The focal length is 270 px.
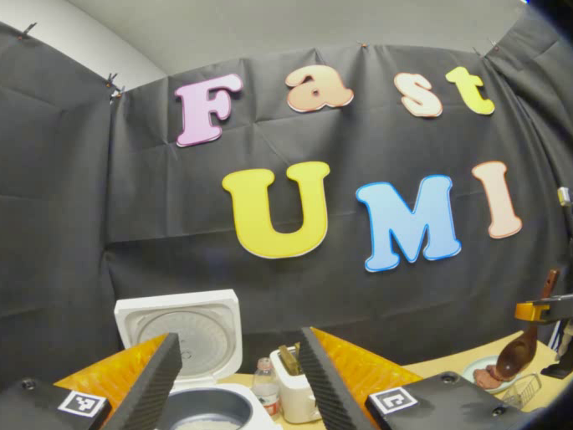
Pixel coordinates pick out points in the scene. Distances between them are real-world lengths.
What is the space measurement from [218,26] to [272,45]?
22.76 inches

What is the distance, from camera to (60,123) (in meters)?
0.690

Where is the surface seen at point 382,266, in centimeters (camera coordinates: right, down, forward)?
(31.7, 18.5, 81.7)

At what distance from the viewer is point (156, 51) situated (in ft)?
6.640

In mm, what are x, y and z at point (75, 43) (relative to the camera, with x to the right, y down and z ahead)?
(-1468, -1509, 1108)

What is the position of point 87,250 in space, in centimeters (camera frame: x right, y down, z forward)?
(-73.6, 15.5, 78.9)

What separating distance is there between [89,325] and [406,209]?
3.945 feet

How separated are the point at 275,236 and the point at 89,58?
2.087 metres

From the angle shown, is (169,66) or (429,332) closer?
(429,332)

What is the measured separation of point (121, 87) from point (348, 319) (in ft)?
5.321

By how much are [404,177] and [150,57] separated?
2787 mm

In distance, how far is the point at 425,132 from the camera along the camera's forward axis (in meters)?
0.861

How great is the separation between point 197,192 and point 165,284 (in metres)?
0.400

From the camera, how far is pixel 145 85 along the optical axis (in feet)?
3.305

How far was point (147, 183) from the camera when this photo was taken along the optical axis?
3.036 feet

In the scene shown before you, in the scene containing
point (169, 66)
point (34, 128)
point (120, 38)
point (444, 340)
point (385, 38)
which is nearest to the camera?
point (34, 128)

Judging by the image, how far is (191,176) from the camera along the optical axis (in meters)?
0.915

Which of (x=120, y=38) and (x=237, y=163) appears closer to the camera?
(x=237, y=163)

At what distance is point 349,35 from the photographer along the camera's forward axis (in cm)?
199.1

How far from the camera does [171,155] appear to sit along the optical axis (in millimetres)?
934

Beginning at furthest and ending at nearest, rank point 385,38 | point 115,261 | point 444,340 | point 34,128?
point 385,38 → point 115,261 → point 444,340 → point 34,128

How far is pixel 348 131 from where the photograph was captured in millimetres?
890

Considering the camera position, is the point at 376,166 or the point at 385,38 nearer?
the point at 376,166
